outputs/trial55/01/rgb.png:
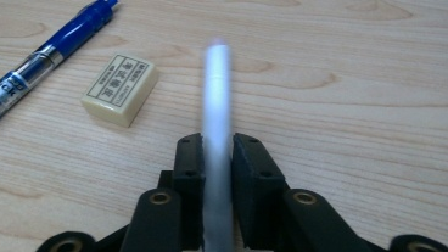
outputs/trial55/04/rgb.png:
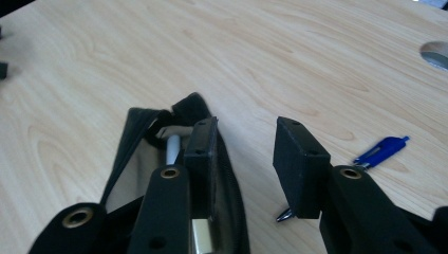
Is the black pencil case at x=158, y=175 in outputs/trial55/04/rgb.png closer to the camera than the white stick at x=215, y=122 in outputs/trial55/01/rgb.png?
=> Yep.
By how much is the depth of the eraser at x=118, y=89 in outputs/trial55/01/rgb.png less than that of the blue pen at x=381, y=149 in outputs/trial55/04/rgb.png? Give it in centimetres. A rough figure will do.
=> 9 cm.
